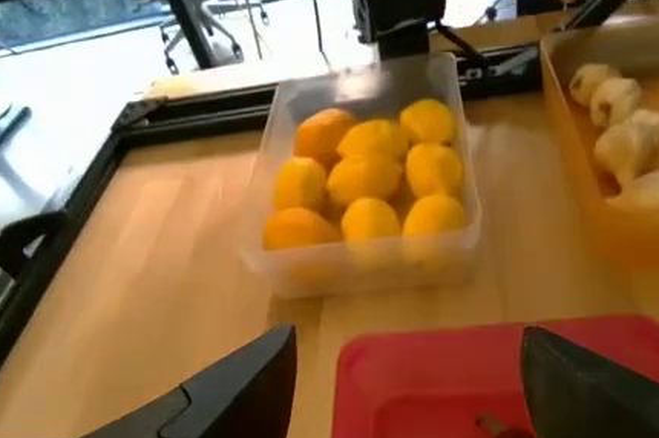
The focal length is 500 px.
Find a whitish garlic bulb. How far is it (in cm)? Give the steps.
Pixel: (615, 101)
Endpoints: (592, 102), (639, 102)
Size in pixels = 639 - 592 = 47 px
Physical size ≈ 4.0 cm
Distance = focal length · physical size / size in pixels = 500 · 4.0 / 47 = 42.6 cm
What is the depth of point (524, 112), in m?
0.520
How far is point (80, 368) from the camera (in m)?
0.416
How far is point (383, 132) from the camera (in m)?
0.469
